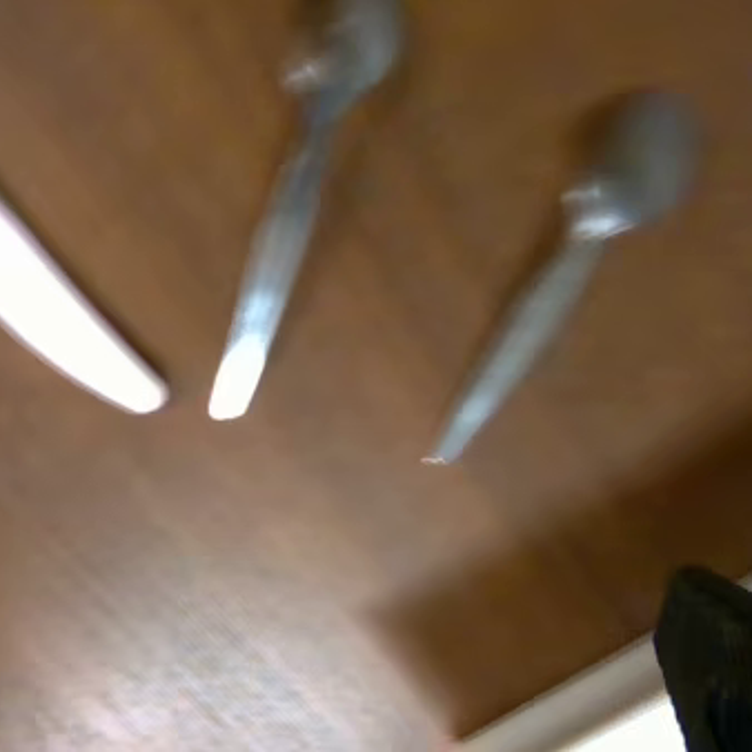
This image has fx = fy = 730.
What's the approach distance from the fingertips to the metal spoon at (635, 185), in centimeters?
14.9 cm
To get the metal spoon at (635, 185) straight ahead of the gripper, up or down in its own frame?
up
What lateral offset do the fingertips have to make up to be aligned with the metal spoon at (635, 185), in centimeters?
9.6 cm to the right
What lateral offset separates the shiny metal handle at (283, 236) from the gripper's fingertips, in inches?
0.4 in to the left
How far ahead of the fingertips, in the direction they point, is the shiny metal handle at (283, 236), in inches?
5.5 in
